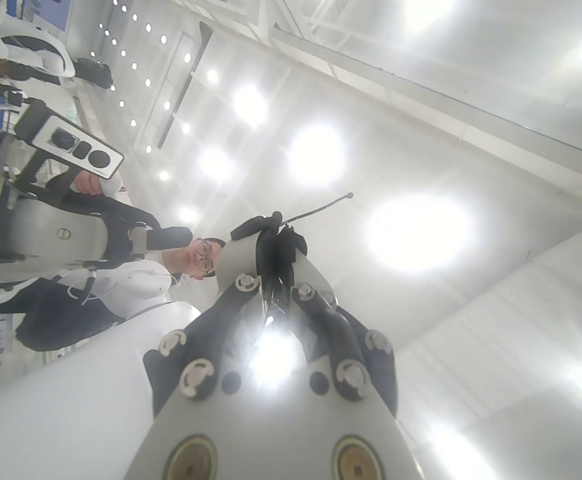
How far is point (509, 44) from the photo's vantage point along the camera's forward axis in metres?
1.85

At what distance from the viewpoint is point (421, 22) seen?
7.377 feet

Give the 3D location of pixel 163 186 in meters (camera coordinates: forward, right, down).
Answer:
(5.226, -2.992, -1.348)

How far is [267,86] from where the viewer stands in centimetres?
356.4

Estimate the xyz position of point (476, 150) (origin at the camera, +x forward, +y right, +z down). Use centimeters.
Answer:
(202.8, 196.9, -87.8)

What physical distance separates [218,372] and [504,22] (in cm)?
346.9

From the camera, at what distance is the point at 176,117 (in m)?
5.00

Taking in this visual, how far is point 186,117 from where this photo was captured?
191.38 inches

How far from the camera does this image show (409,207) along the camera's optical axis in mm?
2246

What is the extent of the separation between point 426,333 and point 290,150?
2.96 m

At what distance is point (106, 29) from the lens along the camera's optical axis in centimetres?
585.1

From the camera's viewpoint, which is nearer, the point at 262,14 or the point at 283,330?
the point at 283,330

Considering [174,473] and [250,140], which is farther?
[250,140]

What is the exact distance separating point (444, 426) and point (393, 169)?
2.61 meters

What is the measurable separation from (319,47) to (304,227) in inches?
91.33

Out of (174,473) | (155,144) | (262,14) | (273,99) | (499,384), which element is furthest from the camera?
(155,144)

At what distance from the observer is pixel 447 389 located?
183.4 cm

